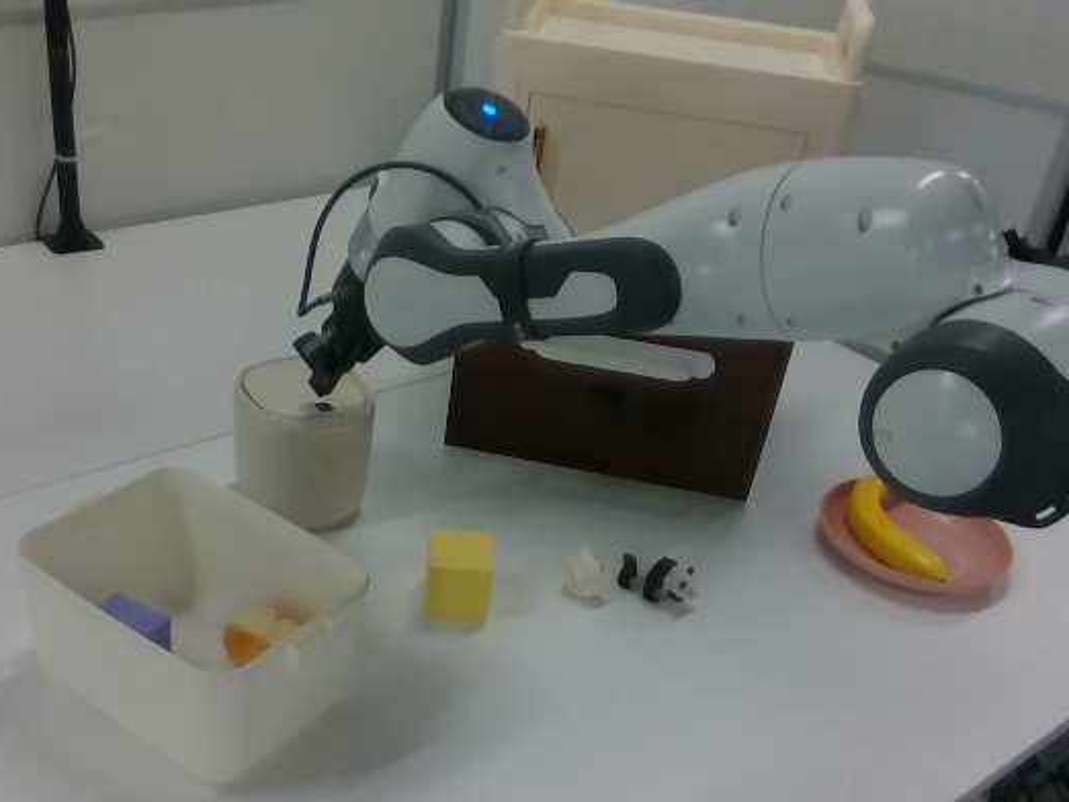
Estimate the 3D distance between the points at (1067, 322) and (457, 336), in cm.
38.1
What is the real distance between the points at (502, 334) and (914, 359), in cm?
28.5
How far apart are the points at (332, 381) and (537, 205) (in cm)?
32.2
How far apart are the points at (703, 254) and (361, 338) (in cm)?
41.6
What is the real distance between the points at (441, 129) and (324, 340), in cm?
24.6
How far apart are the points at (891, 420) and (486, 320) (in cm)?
29.1
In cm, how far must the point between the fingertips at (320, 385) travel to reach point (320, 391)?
1.1
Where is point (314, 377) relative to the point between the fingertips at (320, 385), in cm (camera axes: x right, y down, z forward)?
-0.4, -0.6, -2.2
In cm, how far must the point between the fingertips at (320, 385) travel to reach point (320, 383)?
2.4
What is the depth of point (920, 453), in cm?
64.3
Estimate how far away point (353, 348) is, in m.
1.117
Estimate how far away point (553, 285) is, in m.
0.805
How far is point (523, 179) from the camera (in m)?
0.926
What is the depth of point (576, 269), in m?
0.793
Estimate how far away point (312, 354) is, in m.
1.097
